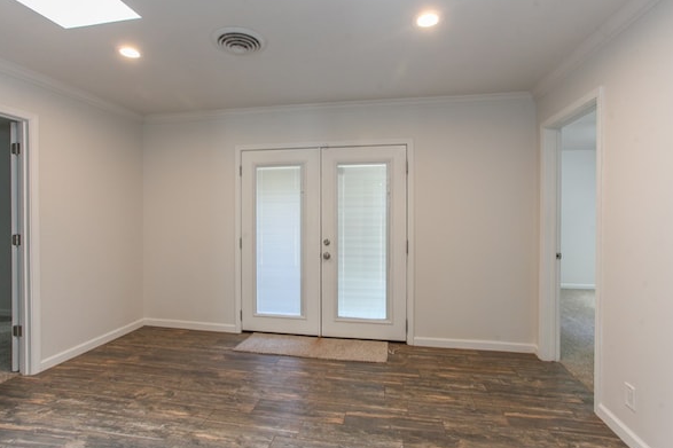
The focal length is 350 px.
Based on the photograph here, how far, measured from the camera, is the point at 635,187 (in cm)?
199

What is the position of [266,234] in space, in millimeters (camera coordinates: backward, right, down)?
(-3784, -771, 111)

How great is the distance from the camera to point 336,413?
7.57 feet

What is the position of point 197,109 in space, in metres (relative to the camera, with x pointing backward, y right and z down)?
(-3.71, -1.51, -1.24)

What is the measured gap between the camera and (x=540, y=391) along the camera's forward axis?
2614 mm

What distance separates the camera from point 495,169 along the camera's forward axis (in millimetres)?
3392

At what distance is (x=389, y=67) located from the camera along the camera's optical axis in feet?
8.84

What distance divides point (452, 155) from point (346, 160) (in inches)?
41.1

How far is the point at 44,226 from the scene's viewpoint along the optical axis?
286 cm

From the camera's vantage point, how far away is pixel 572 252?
654cm

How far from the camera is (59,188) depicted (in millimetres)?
2999

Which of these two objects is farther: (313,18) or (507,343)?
(507,343)

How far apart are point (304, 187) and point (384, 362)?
6.19 ft

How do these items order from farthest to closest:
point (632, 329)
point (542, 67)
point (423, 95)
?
point (423, 95)
point (542, 67)
point (632, 329)

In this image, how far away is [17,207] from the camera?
2.76 meters

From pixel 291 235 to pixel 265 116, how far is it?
4.34 ft

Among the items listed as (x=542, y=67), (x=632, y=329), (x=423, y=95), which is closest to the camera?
(x=632, y=329)

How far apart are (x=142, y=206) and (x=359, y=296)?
271 cm

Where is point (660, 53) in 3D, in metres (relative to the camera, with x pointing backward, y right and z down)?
(-1.81, 1.65, -0.87)

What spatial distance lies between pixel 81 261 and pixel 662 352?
14.2 ft

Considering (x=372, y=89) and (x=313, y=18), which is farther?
(x=372, y=89)

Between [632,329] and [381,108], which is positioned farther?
[381,108]

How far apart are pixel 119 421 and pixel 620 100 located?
3.65 metres
